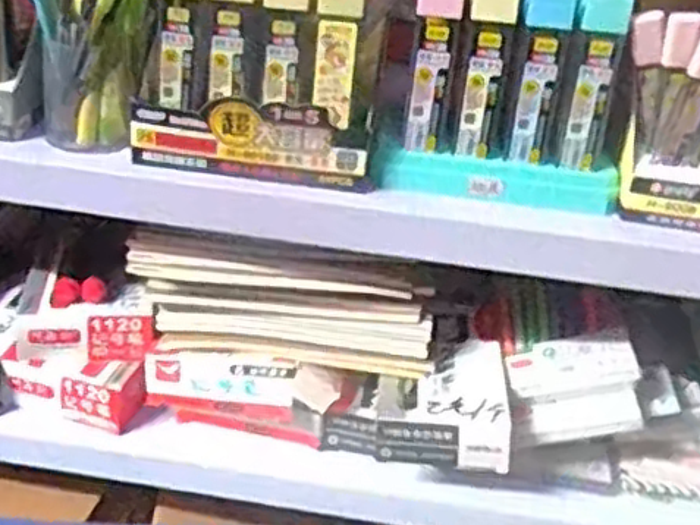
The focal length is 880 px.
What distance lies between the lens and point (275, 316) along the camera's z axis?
1.948ft

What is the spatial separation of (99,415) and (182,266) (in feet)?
0.410

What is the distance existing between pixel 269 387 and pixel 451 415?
0.121m

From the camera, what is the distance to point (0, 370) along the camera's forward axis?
607 millimetres

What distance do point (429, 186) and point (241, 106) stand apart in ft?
0.397

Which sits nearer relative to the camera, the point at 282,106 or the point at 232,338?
the point at 282,106

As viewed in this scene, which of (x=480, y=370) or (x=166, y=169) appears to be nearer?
(x=166, y=169)

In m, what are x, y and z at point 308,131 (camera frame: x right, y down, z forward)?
(-0.024, -0.075, 0.491)

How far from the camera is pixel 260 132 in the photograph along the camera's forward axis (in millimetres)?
492

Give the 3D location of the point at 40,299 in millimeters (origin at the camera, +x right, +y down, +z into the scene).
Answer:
(-217, 25, 611)

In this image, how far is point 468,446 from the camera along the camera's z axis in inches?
22.04

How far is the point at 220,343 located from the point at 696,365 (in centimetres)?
33.3

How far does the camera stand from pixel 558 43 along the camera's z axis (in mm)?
477

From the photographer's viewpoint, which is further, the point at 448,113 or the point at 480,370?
the point at 480,370

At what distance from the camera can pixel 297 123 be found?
19.22 inches

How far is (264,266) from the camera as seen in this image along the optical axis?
1.860 ft

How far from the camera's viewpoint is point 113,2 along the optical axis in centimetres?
47.2

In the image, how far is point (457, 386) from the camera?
0.594m

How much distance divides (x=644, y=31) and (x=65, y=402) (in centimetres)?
43.9

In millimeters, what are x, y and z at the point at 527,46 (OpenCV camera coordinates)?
(99, -121, 482)

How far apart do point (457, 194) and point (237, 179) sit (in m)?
0.130
